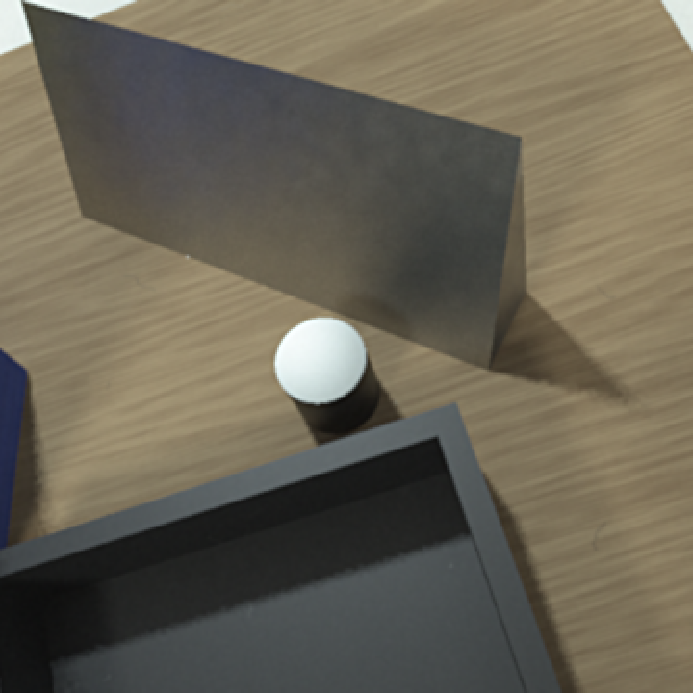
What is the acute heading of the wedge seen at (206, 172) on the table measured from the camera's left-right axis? 27 deg
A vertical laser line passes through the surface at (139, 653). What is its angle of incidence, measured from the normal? 0 deg
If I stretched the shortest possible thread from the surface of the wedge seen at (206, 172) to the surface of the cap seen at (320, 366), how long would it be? 1 cm
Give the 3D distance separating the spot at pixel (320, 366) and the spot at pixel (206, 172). 6 cm
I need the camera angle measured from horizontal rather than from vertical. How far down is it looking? 63 deg
